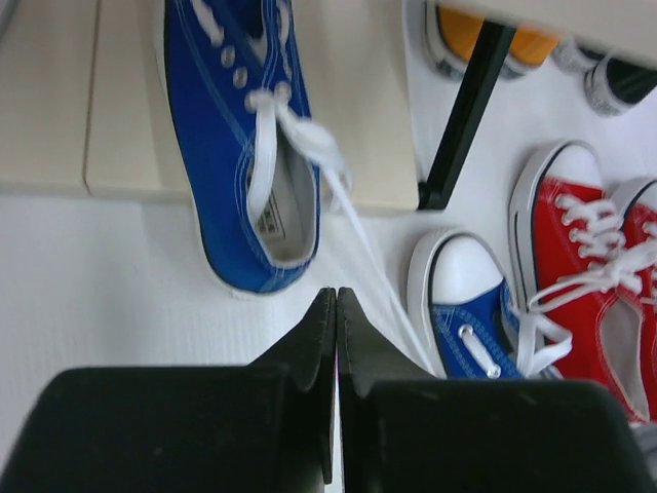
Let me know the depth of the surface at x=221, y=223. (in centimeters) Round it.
Approximately 21 centimeters.
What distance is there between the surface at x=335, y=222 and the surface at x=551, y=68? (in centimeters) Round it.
Approximately 33 centimeters.
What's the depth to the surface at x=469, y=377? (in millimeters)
Approximately 33 millimeters.
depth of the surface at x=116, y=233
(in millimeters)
Approximately 257 millimeters.
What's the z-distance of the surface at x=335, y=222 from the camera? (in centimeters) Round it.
Approximately 31 centimeters.
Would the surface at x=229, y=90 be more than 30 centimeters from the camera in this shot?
No.
